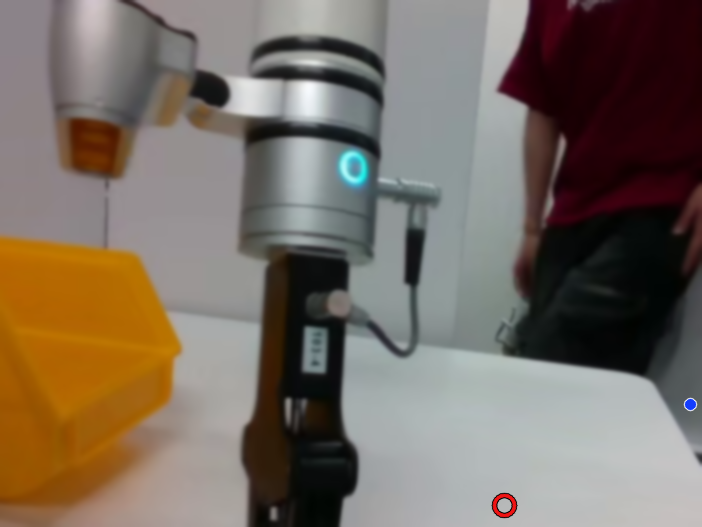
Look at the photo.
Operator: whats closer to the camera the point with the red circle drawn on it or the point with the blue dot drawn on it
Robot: the point with the red circle drawn on it
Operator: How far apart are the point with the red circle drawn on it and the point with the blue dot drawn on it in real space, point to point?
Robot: approximately 169.5 centimetres
